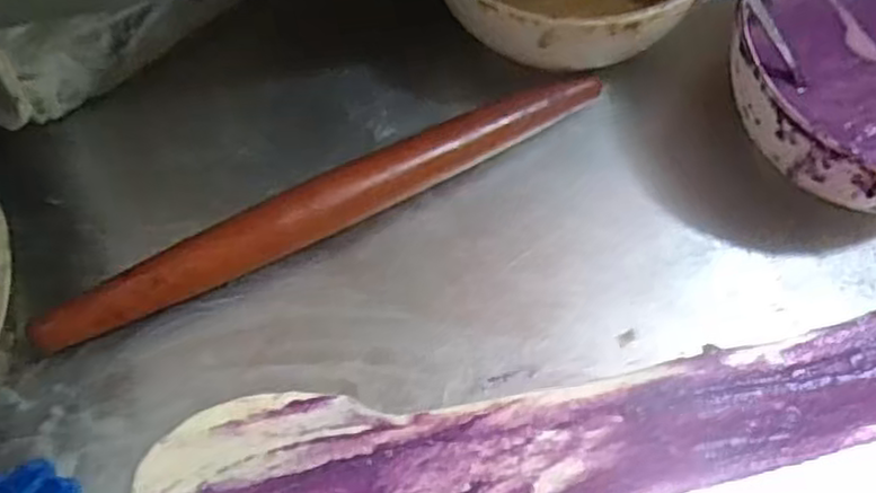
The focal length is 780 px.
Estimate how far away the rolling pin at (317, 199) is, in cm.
42.9
